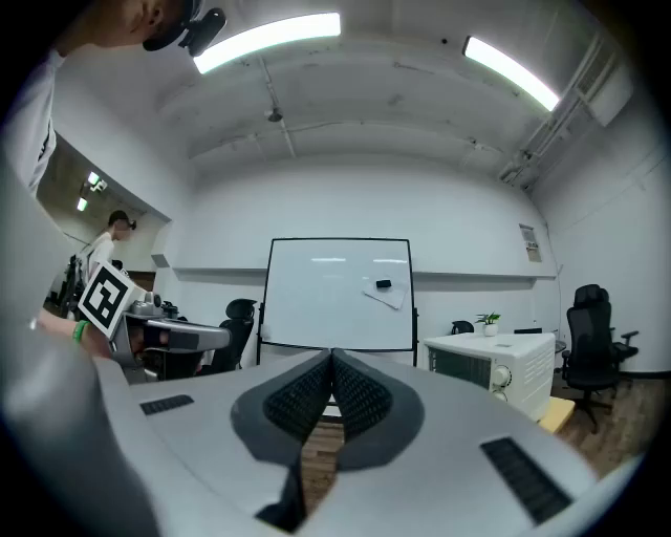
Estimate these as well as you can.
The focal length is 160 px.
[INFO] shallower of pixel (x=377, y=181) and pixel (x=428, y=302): pixel (x=428, y=302)
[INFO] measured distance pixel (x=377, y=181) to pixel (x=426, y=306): 1.43 metres
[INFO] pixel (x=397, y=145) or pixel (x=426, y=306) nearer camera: pixel (x=426, y=306)
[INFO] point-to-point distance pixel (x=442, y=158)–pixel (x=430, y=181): 0.57 metres
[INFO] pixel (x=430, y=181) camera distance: 1.60 metres
